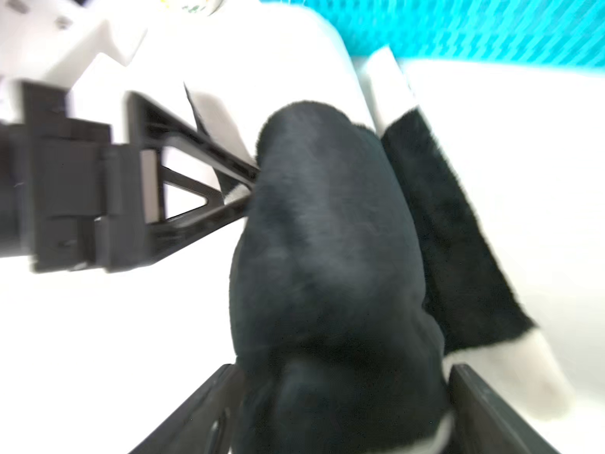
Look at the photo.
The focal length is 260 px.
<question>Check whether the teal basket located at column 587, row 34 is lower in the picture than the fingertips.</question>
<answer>no</answer>
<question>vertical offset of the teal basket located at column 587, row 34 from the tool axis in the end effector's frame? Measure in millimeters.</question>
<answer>up 118 mm</answer>
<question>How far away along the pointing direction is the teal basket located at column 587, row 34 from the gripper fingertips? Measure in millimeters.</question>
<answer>around 142 mm</answer>
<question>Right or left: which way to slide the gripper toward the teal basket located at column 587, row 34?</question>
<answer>right</answer>
